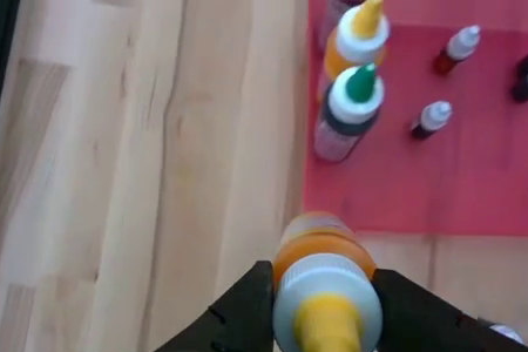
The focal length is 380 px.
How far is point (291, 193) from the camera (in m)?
0.292
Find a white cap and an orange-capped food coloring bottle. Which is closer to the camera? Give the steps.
White cap: pixel (462, 42), depth ≈ 26.9 cm
Orange-capped food coloring bottle: pixel (358, 36), depth ≈ 20.1 cm
Compare the depths: 20.1 < 26.9
Closer to the camera: orange-capped food coloring bottle
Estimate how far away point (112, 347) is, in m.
0.277
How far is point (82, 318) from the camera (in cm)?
27.8
